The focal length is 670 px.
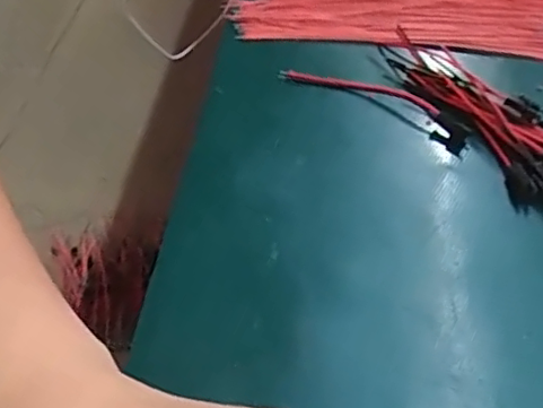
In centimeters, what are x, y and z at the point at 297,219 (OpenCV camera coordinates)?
(1.1, 0.7, 29.2)

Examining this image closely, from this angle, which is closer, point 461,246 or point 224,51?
point 461,246

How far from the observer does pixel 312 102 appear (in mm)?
342

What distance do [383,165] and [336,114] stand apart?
0.127ft

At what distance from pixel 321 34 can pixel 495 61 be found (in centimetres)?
9.9

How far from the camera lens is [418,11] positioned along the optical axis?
0.386 m

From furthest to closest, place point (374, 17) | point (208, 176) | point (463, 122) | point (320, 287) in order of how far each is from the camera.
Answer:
point (374, 17), point (463, 122), point (208, 176), point (320, 287)

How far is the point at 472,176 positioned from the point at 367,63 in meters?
0.090

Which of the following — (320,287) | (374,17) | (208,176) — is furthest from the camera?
(374,17)

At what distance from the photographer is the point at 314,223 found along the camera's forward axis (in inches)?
11.48

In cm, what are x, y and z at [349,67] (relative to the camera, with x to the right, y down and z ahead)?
(4.2, -7.4, 36.0)

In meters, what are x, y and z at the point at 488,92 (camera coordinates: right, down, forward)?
(0.107, -0.055, 0.329)

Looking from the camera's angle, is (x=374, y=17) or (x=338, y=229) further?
(x=374, y=17)

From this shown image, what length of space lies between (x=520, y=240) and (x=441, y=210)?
3.7 centimetres

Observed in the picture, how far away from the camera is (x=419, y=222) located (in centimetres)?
29.2

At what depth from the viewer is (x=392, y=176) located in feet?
1.025

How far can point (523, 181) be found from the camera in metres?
0.298

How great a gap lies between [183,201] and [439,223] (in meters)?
0.111

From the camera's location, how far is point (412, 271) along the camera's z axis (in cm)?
27.4

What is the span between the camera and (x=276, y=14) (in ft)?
1.222

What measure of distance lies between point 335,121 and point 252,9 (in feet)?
0.293

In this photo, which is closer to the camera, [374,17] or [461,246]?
[461,246]

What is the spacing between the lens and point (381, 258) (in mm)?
279
